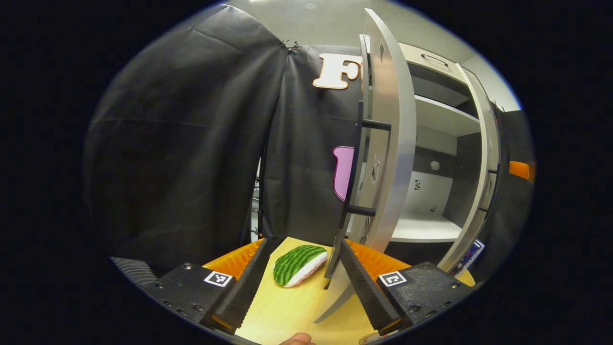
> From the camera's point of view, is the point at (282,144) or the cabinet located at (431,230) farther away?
point at (282,144)
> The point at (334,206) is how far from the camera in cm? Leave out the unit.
68.3
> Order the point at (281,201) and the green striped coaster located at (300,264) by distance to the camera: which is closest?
green striped coaster located at (300,264)
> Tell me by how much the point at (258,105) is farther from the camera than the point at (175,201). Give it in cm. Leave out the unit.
23.5
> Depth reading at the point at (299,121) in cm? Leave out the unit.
67.9
